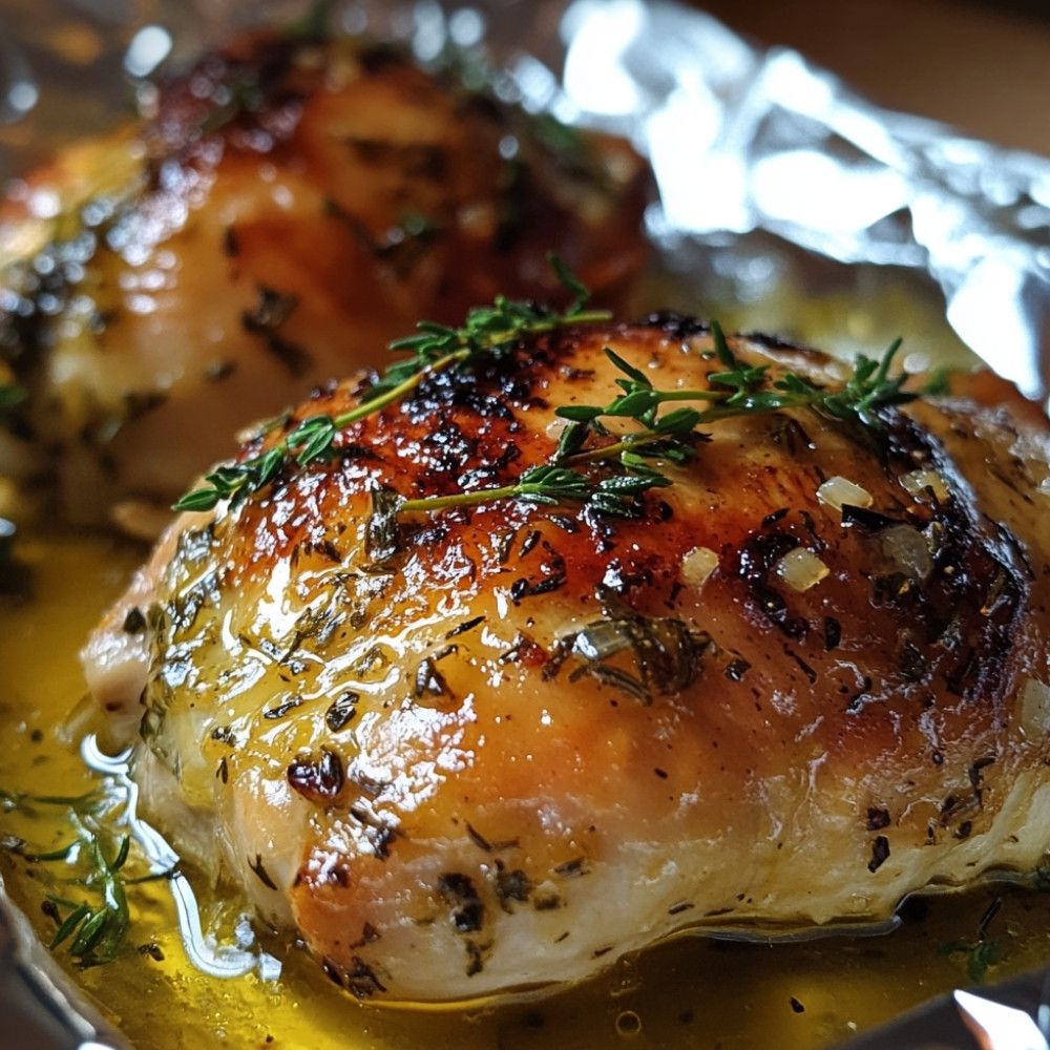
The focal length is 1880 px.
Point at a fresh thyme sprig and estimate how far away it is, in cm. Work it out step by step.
Pixel: (676, 426)
Edges: (399, 506), (941, 376)
Span in the image = sqrt((941 - 399)**2 + (506 - 376)**2) = 557 px
Actual span ~ 6.2 cm
Depth = focal length * actual span / span in the image = 1880 * 6.2 / 557 = 20.9 cm
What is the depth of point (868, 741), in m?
0.20
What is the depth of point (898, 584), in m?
0.20
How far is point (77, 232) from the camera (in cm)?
28.3
